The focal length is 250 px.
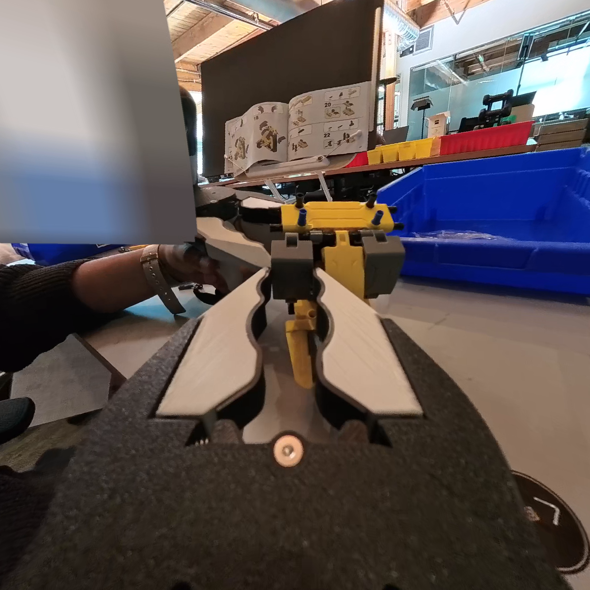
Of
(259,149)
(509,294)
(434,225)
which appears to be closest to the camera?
(509,294)

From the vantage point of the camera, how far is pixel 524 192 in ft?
1.329

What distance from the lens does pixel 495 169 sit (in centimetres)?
41.4

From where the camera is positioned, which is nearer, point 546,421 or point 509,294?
point 546,421

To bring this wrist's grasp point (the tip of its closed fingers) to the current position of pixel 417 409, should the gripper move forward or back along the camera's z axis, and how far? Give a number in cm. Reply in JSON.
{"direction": "back", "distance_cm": 8.8}

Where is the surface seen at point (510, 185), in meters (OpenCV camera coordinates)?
(0.358, -0.182, 0.411)

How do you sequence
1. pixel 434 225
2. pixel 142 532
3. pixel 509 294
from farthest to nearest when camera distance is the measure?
1. pixel 434 225
2. pixel 509 294
3. pixel 142 532

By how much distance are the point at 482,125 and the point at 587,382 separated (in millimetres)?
2162

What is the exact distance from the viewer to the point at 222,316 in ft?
0.316

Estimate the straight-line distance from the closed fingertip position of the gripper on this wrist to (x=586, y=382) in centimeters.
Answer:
19.4

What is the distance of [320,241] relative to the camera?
15.4 cm

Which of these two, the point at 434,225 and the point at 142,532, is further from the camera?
the point at 434,225

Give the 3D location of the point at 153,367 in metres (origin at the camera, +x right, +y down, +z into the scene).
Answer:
(-0.043, 0.022, 0.075)

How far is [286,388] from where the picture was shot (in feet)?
0.608

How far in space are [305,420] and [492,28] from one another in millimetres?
7814

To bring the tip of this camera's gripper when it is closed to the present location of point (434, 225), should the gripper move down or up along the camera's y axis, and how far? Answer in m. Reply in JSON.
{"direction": "up", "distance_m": 0.117}

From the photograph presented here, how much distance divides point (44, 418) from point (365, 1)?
4.924 ft

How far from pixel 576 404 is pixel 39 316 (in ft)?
1.631

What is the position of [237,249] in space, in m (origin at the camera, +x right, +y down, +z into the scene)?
(-0.040, -0.032, 0.175)

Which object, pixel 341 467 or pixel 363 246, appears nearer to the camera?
pixel 341 467

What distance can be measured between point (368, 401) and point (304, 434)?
104 mm

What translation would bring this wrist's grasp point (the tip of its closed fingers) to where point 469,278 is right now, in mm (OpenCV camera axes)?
(188, -3, 115)

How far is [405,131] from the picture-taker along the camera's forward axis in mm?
3785

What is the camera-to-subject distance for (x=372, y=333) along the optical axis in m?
0.089

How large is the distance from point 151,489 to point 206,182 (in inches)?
100.64

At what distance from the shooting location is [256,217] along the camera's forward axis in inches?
9.10

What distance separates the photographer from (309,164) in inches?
21.32
